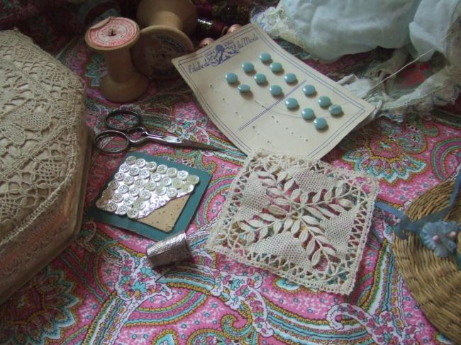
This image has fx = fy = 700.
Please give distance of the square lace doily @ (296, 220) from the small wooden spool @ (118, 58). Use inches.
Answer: 6.3 in
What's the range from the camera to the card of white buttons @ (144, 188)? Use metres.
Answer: 0.441 m
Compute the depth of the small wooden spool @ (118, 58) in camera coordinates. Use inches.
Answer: 18.3 in
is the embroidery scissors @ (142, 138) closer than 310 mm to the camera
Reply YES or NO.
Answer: NO
